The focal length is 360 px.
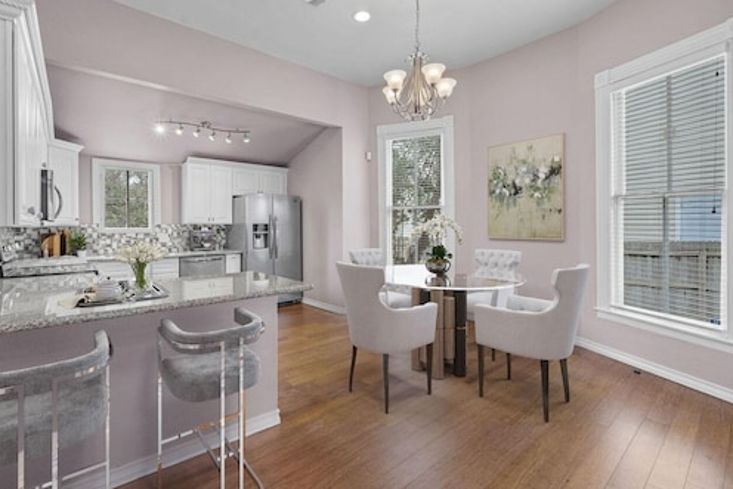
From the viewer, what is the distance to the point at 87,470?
160cm

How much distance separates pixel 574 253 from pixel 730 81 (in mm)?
1780

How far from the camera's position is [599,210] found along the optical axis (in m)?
3.56

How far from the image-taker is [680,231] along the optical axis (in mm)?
3094

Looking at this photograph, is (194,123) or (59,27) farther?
(194,123)

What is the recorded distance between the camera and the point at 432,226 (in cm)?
331

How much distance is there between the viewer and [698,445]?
222 centimetres

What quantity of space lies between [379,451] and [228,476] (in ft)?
2.71

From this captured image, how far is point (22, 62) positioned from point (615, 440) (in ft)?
12.2

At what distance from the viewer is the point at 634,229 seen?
3.39 m

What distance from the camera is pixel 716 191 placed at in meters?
2.83

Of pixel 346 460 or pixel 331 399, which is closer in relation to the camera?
pixel 346 460

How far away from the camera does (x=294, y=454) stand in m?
2.07

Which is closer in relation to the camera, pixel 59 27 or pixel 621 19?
pixel 59 27

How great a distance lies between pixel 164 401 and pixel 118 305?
2.13 ft

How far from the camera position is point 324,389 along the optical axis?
2850mm

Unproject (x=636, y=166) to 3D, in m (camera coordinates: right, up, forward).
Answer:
(2.41, 0.71, 3.35)

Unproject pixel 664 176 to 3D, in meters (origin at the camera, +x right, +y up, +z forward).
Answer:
(2.49, 0.58, 3.15)

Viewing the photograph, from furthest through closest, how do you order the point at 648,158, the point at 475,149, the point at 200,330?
1. the point at 475,149
2. the point at 648,158
3. the point at 200,330

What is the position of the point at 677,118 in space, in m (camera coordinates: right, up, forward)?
(2.52, 1.03, 3.04)

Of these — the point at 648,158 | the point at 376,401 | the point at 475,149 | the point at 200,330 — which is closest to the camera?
the point at 200,330

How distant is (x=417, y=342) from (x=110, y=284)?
78.5 inches

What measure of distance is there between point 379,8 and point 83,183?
4.43 metres
